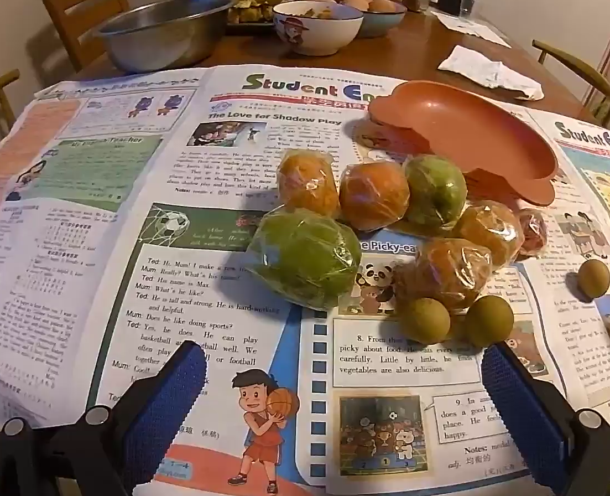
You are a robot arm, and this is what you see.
<question>Pick the farther one: the spot at (417, 262) or the empty orange plate near (475, 133).</question>
<answer>The empty orange plate near (475, 133).</answer>
<question>The printed bowl near (317, 27) and the spot at (182, 134): which of them is farther from the lens?</question>
<answer>The printed bowl near (317, 27).</answer>
<question>Give the 3D distance separating the steel bowl near (160, 30) and the empty orange plate near (475, 133). Answer in mm. Say it as you would aloud.</question>
<answer>Three hundred thirty-five millimetres.</answer>
<question>Which one is closer to the lens, the spot at (214, 284) or the steel bowl near (160, 30), in this image?</question>
<answer>The spot at (214, 284).</answer>
<question>The printed bowl near (317, 27) and the spot at (417, 262): distance, in mm? Say it as you would aloud.</question>
<answer>Three hundred ten millimetres.</answer>
<question>How far does the camera sit from the spot at (447, 327), in mm? Say it as you would aloud.</question>
<answer>One hundred forty-seven millimetres.</answer>
